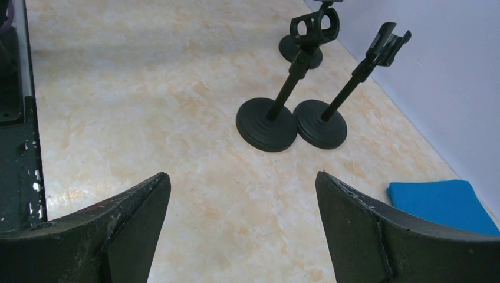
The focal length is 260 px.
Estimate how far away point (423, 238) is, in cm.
6.0
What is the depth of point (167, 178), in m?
0.143
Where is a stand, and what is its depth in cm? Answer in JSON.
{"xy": [322, 125], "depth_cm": 47.3}
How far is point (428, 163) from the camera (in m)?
0.536
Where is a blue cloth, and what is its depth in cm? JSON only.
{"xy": [441, 201], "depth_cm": 44.7}
